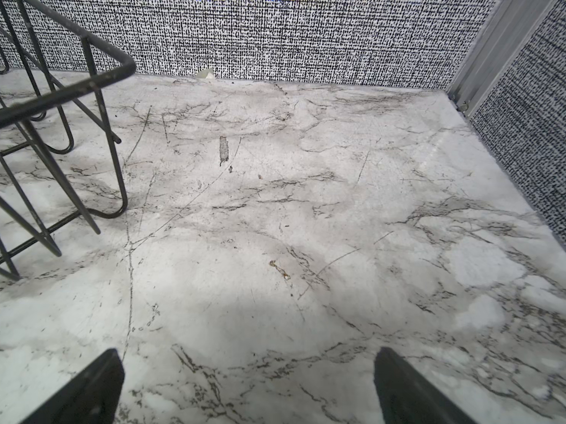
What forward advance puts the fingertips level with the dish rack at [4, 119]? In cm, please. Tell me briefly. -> Around 3.7 cm forward.
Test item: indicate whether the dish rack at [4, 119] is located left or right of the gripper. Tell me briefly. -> That's left.
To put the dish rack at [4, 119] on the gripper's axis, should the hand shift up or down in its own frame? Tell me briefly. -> Go up.
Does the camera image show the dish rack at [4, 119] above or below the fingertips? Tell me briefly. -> In the camera image, the dish rack at [4, 119] is above the fingertips.
